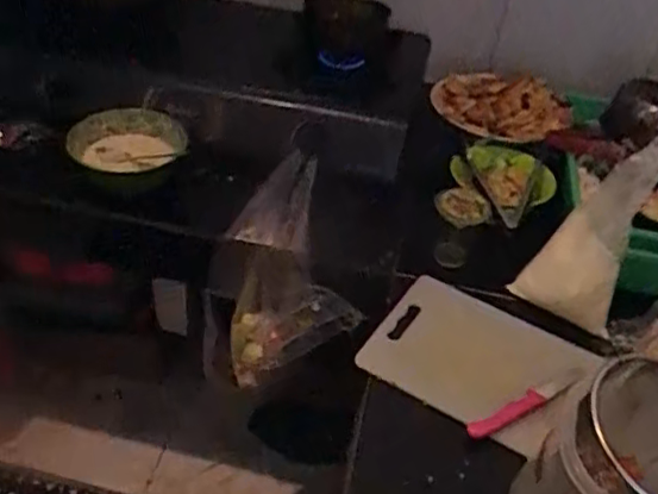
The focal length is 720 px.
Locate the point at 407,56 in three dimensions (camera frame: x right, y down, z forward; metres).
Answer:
(0.136, -0.332, 1.268)

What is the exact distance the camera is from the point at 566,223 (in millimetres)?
944

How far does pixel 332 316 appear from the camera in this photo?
105.1 centimetres

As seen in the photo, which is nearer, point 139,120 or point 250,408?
point 139,120

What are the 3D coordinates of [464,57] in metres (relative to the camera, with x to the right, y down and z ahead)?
(0.252, -0.352, 1.357)

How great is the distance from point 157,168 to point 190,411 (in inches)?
26.75

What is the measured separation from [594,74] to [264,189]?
0.912m

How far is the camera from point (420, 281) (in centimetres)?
94.7

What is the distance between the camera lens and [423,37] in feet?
4.165

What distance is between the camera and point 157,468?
5.151 ft

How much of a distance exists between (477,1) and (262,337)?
732mm

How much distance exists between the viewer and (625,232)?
2.922 ft

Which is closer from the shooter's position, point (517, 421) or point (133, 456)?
point (517, 421)

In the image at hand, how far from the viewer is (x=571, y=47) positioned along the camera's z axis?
1527 millimetres

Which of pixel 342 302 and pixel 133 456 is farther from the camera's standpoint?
pixel 133 456

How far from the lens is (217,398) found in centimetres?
157.5

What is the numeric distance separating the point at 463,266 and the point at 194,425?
838mm

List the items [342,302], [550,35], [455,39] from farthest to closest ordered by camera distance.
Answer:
[550,35] > [455,39] > [342,302]

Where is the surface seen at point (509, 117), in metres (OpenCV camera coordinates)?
(0.288, -0.207, 1.168)

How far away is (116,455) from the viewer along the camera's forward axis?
1599 mm

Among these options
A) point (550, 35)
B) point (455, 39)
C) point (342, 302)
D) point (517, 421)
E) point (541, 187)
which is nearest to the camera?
point (517, 421)

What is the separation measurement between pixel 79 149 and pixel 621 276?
83.7 cm

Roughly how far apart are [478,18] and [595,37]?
0.361 metres
